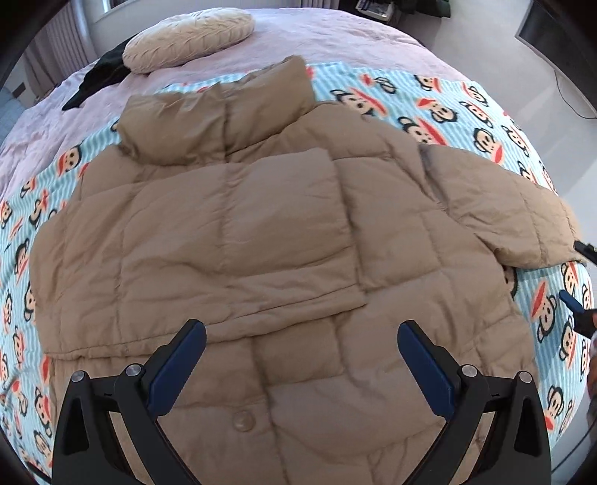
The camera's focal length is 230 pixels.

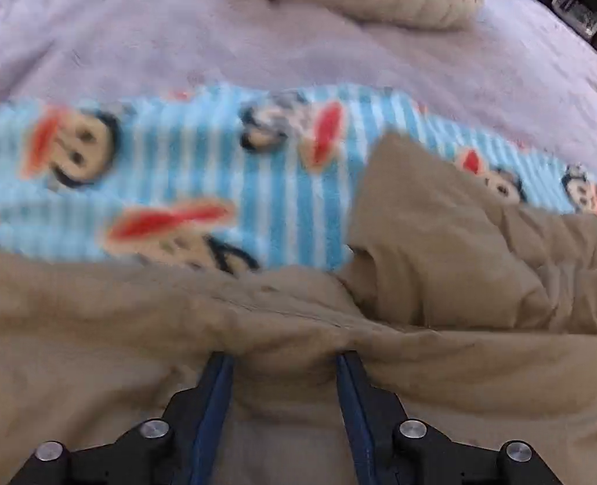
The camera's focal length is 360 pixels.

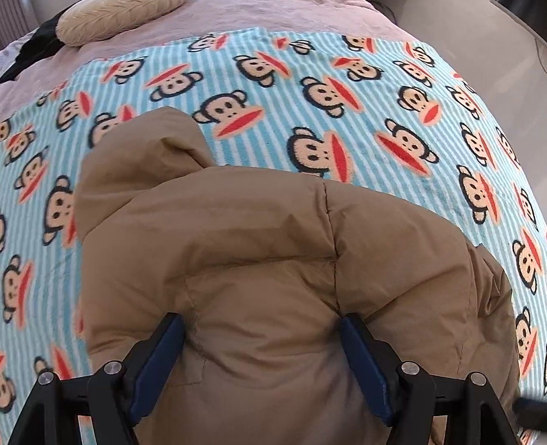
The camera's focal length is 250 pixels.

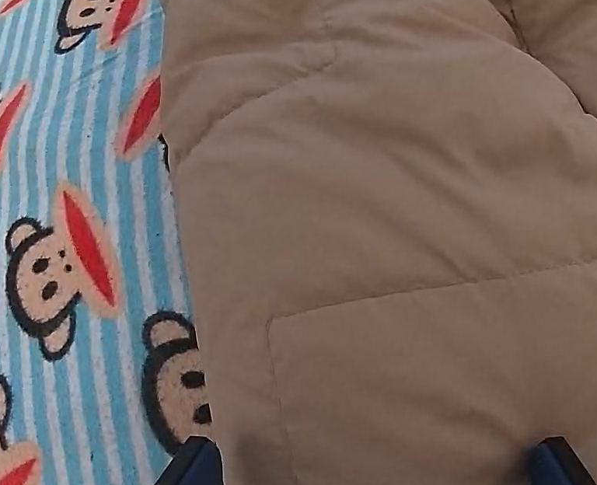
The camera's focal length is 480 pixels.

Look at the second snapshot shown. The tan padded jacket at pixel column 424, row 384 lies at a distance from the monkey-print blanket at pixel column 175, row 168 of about 6.6 inches.
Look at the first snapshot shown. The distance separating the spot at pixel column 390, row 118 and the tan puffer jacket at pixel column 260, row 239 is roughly 10.5 inches.
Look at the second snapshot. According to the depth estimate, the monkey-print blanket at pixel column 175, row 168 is 7.6 inches from the camera.
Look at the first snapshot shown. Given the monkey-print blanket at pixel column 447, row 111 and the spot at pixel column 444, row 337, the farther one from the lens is the monkey-print blanket at pixel column 447, row 111.
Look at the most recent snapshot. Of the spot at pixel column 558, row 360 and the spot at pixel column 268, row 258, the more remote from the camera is the spot at pixel column 268, row 258.
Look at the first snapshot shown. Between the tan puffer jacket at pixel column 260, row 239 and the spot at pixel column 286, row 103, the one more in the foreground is the tan puffer jacket at pixel column 260, row 239.
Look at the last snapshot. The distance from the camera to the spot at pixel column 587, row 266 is 4.3 inches.
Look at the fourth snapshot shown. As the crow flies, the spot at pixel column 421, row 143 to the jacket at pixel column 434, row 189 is 0.5 inches.
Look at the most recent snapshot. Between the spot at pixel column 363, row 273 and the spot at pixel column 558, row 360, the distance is 2.1 inches.
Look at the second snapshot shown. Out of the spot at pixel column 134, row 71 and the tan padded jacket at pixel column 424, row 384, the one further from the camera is the spot at pixel column 134, row 71.
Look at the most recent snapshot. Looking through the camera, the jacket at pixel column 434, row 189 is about 4.7 inches away.
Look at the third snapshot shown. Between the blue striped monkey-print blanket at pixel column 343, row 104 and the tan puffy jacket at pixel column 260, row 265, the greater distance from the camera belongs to the blue striped monkey-print blanket.
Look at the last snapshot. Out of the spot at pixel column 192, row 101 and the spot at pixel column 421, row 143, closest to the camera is the spot at pixel column 421, row 143.
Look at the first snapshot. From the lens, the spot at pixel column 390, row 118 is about 10.7 inches away.
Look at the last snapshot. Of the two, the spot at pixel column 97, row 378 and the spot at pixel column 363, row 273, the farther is the spot at pixel column 97, row 378.
